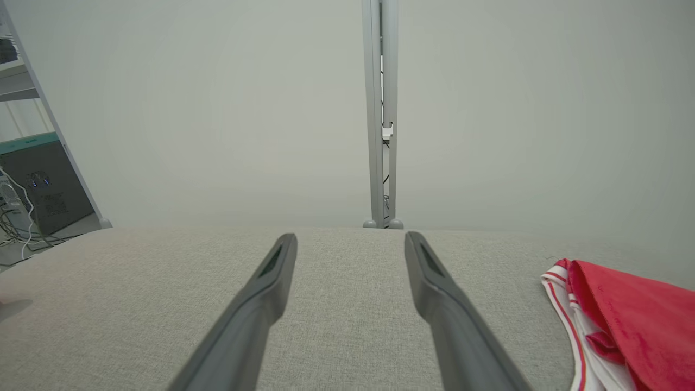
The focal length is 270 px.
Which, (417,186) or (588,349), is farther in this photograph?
(417,186)

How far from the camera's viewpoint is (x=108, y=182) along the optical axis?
871 mm

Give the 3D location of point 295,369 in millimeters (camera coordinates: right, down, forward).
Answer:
(-43, 129, 227)

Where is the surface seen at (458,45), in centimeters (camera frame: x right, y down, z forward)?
(23.9, -36.7, 55.6)

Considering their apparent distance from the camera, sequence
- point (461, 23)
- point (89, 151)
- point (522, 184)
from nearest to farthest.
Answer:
point (461, 23)
point (522, 184)
point (89, 151)

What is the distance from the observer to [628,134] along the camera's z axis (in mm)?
558

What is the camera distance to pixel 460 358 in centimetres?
6.1

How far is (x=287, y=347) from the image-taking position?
246mm

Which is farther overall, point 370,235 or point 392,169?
point 392,169

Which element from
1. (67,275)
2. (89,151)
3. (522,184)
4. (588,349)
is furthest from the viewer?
(89,151)

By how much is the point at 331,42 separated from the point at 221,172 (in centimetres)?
46.7

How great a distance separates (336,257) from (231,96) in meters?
0.557

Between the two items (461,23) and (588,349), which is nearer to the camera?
(588,349)

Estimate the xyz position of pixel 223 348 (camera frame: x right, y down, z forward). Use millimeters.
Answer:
(-29, 31, 64)

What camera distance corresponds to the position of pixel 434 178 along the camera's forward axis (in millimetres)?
688

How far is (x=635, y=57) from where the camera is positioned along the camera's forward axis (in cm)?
49.9

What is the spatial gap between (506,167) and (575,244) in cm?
31.6

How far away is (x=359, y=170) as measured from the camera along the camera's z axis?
71.3 cm

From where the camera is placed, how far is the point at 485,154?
63.8 cm

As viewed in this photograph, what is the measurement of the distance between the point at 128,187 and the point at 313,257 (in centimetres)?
84.0

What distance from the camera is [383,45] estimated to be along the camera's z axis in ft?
1.931

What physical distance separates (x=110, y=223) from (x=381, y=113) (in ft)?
3.350

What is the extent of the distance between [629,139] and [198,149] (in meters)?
1.072
